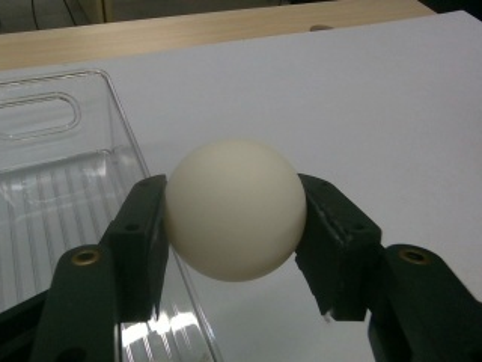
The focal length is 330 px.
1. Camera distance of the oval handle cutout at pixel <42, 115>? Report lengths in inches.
Approximately 8.7 inches.
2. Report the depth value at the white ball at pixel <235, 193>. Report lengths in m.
Maybe 0.071 meters.
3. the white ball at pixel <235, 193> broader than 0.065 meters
no
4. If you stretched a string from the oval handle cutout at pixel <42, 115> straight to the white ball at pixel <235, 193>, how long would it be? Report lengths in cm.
Around 19.4 centimeters.
